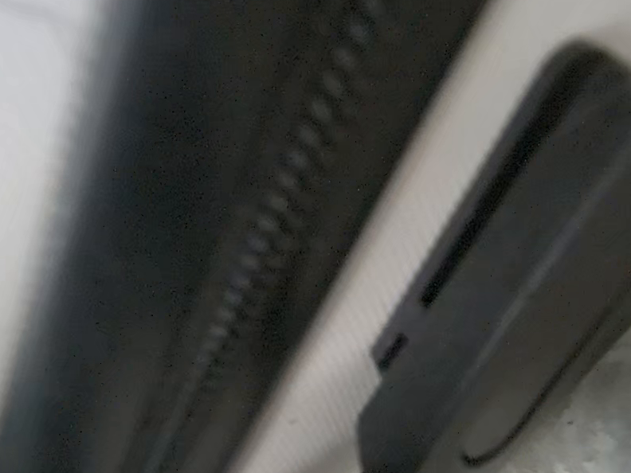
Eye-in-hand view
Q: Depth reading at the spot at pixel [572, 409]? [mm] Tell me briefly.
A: Roughly 125 millimeters.
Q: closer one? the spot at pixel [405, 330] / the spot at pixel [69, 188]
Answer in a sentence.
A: It looks like the spot at pixel [69, 188] is nearer.
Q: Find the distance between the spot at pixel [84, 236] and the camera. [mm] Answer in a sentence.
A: Its depth is about 49 millimeters.
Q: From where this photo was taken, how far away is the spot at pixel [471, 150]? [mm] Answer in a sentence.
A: I'd estimate 63 millimeters.
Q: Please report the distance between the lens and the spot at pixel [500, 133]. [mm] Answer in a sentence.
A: It's about 63 millimeters away.
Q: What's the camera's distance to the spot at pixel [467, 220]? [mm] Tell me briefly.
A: Estimated at 66 millimeters.
